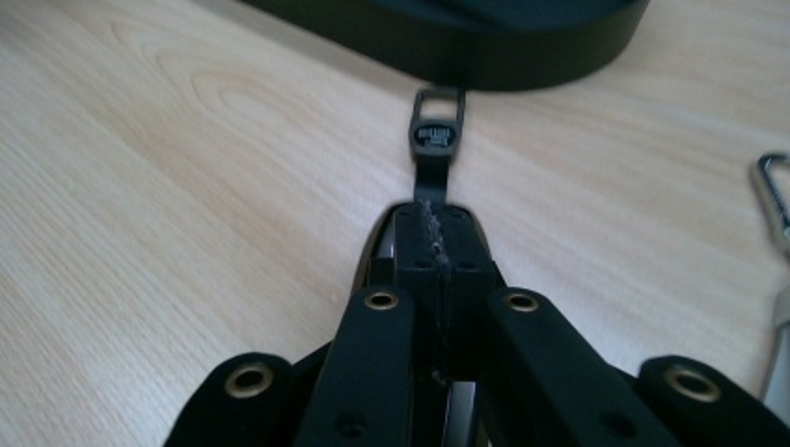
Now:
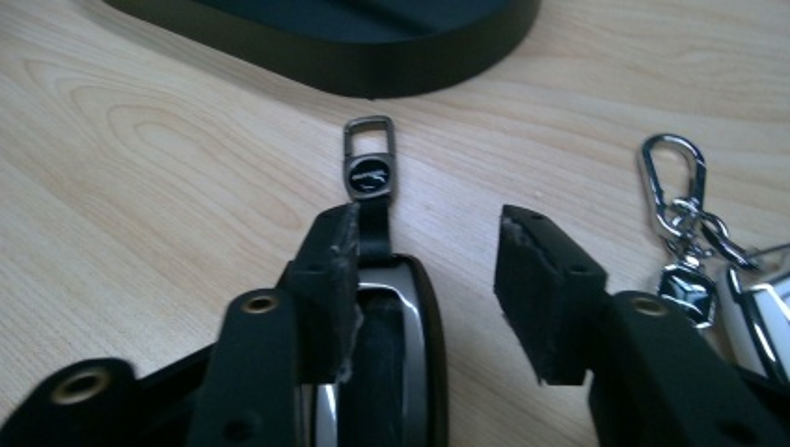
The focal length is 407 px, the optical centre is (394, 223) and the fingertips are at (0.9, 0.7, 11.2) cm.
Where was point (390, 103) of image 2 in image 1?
[486, 97]
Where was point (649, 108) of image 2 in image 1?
[757, 129]
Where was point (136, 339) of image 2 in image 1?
[210, 298]
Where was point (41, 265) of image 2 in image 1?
[112, 212]
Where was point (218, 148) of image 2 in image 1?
[306, 120]
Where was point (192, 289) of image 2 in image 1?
[273, 253]
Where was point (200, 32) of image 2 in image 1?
[294, 12]
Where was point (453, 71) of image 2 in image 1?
[551, 73]
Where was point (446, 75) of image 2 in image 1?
[544, 76]
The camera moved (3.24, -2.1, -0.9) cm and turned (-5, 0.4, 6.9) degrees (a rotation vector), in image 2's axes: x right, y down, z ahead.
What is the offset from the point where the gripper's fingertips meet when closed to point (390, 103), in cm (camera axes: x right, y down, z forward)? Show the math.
Same point in image 1: (486, 97)
Lens distortion: small
Without the rotation = (486, 97) rotated by (5, -0.4, -6.9) degrees = (468, 47)
Parallax in x = 468 - 390 = 78 px
Pixels from centre = 468 - 394 = 74 px
Depth = (focal length · move right - pixels from centre · move ahead) / parallax = (407 · 3.24 - 74 · (-0.9)) / 78 = (1318.68 - (-66.6)) / 78 = 1385.28 / 78 = 17.8 cm
Right of the camera = (x - centre x) · depth / focal length = (390 - 394) · 17.8 / 407 = -0.2 cm
Down from the camera = (y - centre y) · depth / focal length = (103 - 223) · 17.8 / 407 = -5.2 cm
From the fingertips = (right, down, depth) - fingertips = (-0.2, -5.2, 17.8) - (0.9, 0.7, 11.2) = (-1.1, -5.9, 6.6) cm
Would closing now pinch that exact spot? no
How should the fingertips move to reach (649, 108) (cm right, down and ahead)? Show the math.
Same point in image 1: (757, 129)
Lens distortion: small
Without the rotation = (757, 129) rotated by (5, -0.4, -6.9) degrees = (746, 47)
Parallax in x = 746 - 649 = 97 px
Pixels from centre = 746 - 394 = 352 px
Depth = (focal length · move right - pixels from centre · move ahead) / parallax = (407 · 3.24 - 352 · (-0.9)) / 97 = (1318.68 - (-316.8)) / 97 = 1635.48 / 97 = 16.9 cm
Right of the camera = (x - centre x) · depth / focal length = (649 - 394) · 16.9 / 407 = 10.6 cm
Down from the camera = (y - centre y) · depth / focal length = (108 - 223) · 16.9 / 407 = -4.8 cm
From the fingertips = (right, down, depth) - fingertips = (10.6, -4.8, 16.9) - (0.9, 0.7, 11.2) = (9.7, -5.5, 5.7) cm
Would closing now pinch that exact spot? no
